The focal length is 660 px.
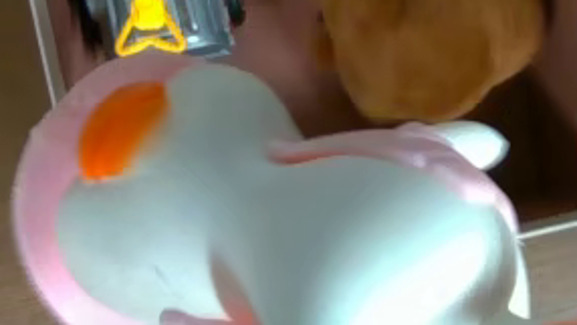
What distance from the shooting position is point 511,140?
12.18 inches

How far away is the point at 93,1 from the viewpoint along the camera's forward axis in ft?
0.807

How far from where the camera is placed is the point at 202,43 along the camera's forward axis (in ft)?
0.819

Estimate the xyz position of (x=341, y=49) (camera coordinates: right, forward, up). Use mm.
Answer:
(22, 265, 46)

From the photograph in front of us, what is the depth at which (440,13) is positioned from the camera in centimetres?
23.1

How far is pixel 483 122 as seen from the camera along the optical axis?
0.309 m

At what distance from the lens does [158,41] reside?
0.782 feet

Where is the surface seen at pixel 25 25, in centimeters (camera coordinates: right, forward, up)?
(-12.4, 31.2, 6.5)

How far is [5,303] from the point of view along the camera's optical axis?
0.322 meters

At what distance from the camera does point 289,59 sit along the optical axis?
0.312 metres

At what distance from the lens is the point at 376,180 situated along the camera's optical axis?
8.9 centimetres
